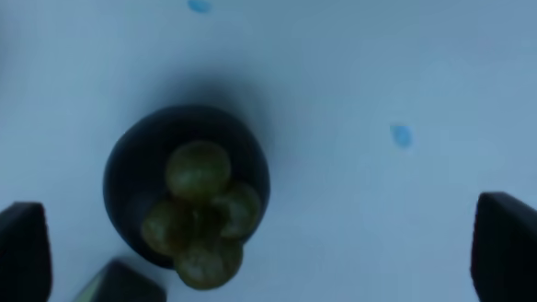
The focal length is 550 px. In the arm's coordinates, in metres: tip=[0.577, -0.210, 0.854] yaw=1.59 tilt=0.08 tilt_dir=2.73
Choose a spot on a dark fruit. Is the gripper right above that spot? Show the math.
Dark fruit: at (199, 167)
Where the gripper would land: (242, 66)
Offset right in the image ≈ -0.017 m
Offset up in the image ≈ -0.019 m
Image right, in the arm's axes = (cos(yaw), sin(yaw)) = (cos(1.59), sin(1.59)) = (-0.019, 1.000)
Image up, in the arm's axes = (-sin(yaw), cos(yaw)) = (-1.000, -0.019)
Move = offset right × image right + offset up × image up = -0.017 × (-0.019, 1.000) + (-0.019) × (-1.000, -0.019) = (0.019, -0.017) m
Target = tip + move = (0.577, -0.210) + (0.019, -0.017) = (0.596, -0.227) m
Length of the move = √(0.019² + (-0.017)²) = 0.025 m
Lined up (within 0.02 m)? 0.025 ≥ 0.02, so no
